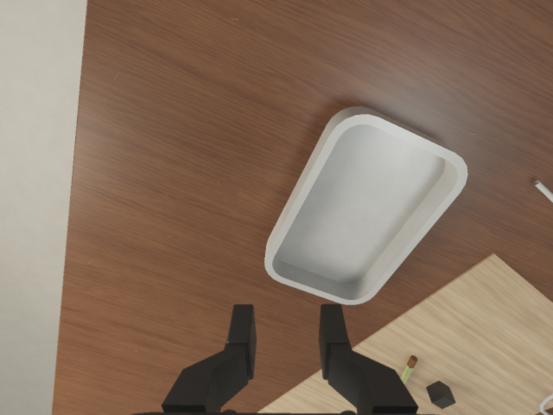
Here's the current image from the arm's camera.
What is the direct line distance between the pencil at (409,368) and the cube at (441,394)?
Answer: Approximately 2.2 in
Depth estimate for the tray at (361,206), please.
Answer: Approximately 10.4 in
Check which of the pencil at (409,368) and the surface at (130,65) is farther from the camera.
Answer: The pencil at (409,368)
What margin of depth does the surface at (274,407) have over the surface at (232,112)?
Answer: Approximately 7.9 in
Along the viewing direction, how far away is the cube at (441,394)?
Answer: Approximately 14.7 in
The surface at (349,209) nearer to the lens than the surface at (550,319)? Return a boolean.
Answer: True
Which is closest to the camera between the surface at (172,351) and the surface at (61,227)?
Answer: The surface at (172,351)
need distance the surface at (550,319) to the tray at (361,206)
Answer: Approximately 9.9 in
